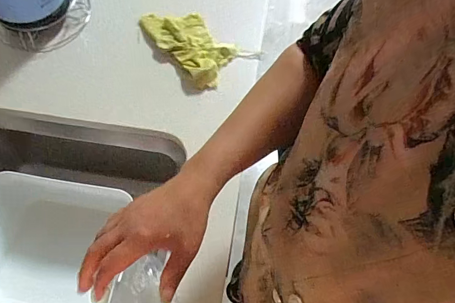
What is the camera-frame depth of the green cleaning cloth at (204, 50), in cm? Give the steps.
Edges: (139, 20), (261, 55)
True size across the view ≈ 25.2 cm
Size in the image = √((261 - 139)² + (55 - 20)²) = 127 px
Focal length ≈ 350 px
Depth = focal length × true size / size in the image = 350 × 25.2 / 127 = 69.4 cm
